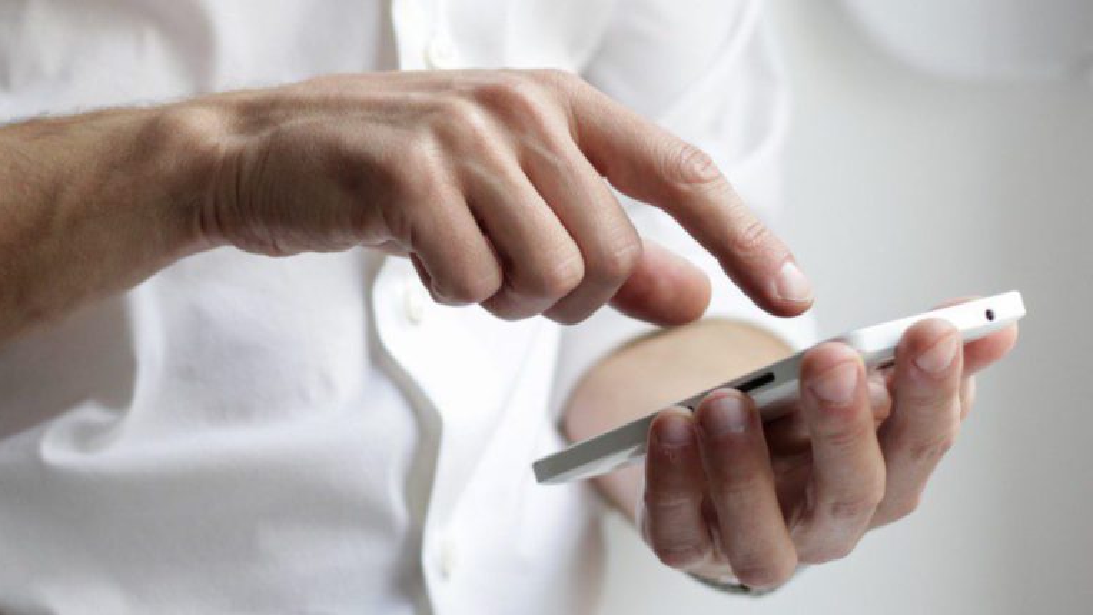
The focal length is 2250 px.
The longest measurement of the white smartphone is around 13.6 cm.
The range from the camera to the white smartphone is 58.7 cm.
